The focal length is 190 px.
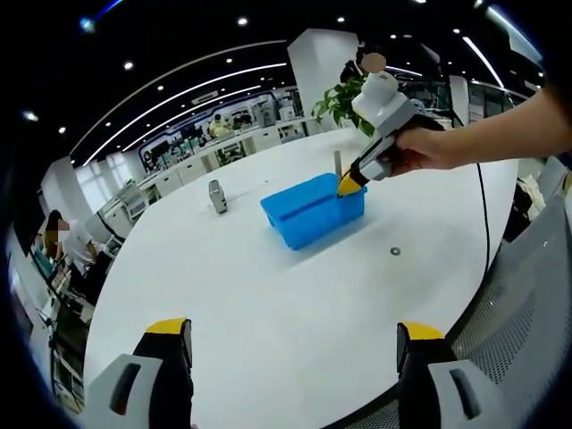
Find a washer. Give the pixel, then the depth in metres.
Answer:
(395, 251), 0.249 metres

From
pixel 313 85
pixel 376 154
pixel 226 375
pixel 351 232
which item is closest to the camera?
pixel 226 375

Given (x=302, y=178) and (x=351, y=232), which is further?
(x=302, y=178)

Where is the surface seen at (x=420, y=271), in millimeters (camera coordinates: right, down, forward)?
(165, 53, 210)

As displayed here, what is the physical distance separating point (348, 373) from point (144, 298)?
1.298ft

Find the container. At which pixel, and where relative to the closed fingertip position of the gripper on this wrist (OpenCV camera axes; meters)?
[308, 215], offset (0.013, -0.082, 0.160)

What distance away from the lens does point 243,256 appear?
0.319m

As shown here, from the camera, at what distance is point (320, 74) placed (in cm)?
221.6

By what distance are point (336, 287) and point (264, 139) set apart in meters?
2.681

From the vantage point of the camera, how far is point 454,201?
300 millimetres

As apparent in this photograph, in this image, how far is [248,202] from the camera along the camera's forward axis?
49.1 cm

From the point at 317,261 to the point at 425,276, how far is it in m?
0.157

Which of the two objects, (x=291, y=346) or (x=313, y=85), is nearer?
(x=291, y=346)

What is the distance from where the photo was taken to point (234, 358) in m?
0.175

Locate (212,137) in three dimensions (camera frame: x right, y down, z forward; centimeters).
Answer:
(-236.1, -261.6, 434.9)

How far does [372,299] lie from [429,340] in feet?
0.457

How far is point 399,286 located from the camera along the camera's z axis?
0.205 metres

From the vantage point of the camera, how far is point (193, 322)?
0.740 feet

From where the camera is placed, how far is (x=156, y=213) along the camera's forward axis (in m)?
0.700

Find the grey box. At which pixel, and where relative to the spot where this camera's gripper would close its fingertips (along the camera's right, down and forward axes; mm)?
(216, 196), offset (-212, -150, 332)
